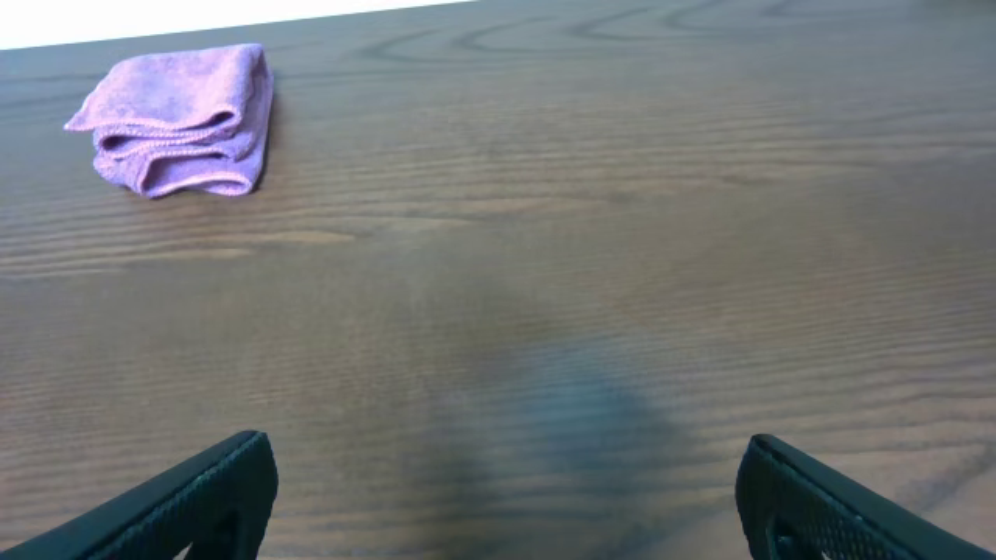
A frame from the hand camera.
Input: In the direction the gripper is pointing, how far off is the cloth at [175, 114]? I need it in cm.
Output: about 28.2cm
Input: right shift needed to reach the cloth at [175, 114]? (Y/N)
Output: N
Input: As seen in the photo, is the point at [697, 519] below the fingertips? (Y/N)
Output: Y
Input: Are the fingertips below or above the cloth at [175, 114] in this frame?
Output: below
